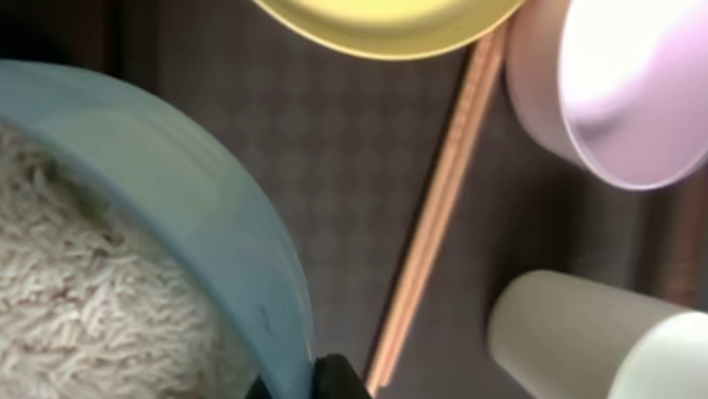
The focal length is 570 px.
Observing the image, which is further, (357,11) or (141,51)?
(357,11)

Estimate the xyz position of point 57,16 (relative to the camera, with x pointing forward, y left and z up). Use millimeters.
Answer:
(189, 104, 64)

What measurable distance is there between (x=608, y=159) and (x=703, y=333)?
87 mm

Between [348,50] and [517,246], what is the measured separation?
148mm

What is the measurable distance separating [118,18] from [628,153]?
0.800 ft

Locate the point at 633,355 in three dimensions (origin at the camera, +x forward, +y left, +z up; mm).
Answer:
(235, -108, -61)

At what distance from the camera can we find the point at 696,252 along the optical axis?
0.38m

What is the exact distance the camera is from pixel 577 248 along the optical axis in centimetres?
32.9

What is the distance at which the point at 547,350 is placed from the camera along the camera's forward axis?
0.27 metres

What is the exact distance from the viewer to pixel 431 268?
0.29 meters

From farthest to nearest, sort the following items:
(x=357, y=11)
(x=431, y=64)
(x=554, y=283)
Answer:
1. (x=554, y=283)
2. (x=431, y=64)
3. (x=357, y=11)

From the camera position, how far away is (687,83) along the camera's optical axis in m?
0.30

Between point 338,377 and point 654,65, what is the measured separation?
11.48 inches

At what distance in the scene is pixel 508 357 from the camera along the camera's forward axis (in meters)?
0.30

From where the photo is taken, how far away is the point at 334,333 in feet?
0.88

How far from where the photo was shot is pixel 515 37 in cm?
26.9

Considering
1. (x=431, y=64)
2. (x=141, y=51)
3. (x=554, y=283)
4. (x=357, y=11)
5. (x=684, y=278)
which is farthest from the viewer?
(x=684, y=278)

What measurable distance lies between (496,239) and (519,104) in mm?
70

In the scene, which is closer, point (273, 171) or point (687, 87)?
point (273, 171)

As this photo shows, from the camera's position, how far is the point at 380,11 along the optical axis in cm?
24.3

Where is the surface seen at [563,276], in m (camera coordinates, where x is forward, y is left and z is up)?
(0.303, -0.106, -0.039)

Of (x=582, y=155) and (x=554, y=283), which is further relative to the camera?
(x=554, y=283)

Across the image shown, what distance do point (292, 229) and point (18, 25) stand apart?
13.2cm
